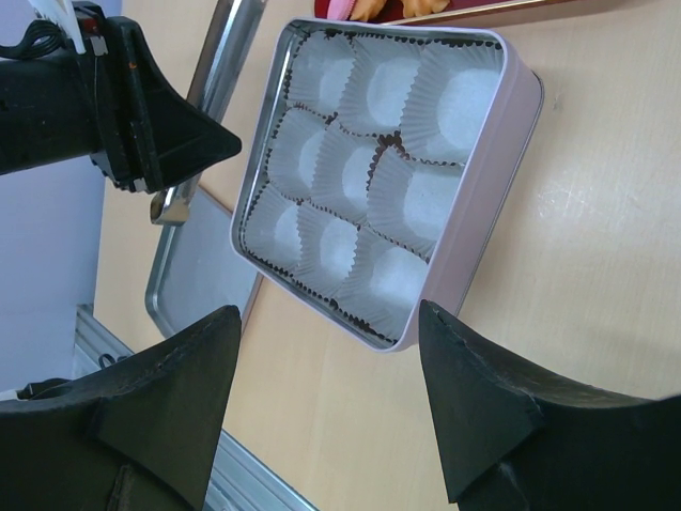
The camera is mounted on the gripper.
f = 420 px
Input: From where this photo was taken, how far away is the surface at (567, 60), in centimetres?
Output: Approximately 22.8 cm.
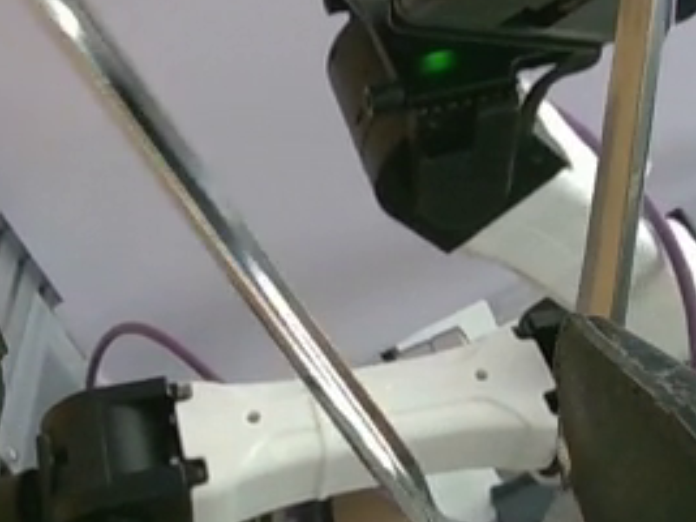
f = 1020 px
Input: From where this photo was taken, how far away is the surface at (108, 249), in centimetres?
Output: Approximately 79.7 cm.
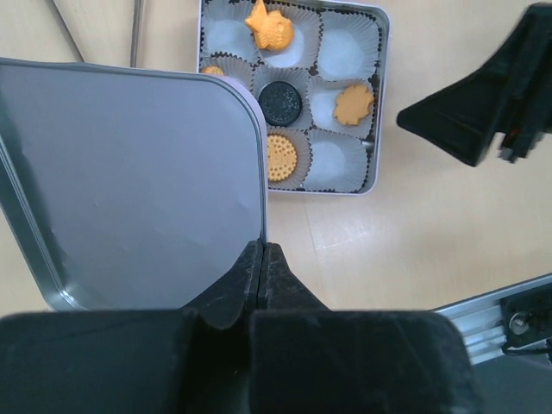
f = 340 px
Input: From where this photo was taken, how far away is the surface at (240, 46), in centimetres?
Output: Approximately 34.0 cm.
